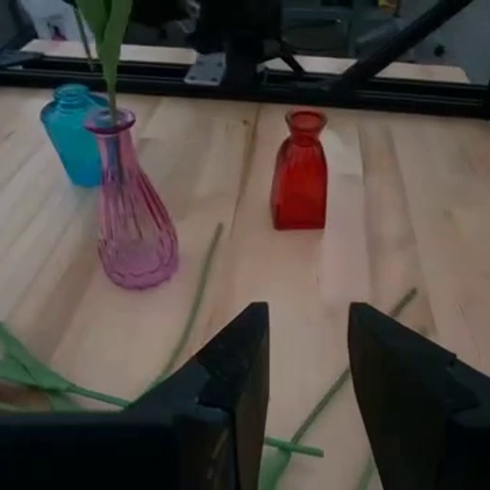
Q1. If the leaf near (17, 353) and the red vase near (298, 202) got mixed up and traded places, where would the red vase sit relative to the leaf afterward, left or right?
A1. Left

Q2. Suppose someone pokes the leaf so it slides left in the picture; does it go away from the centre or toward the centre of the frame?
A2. Away from the centre

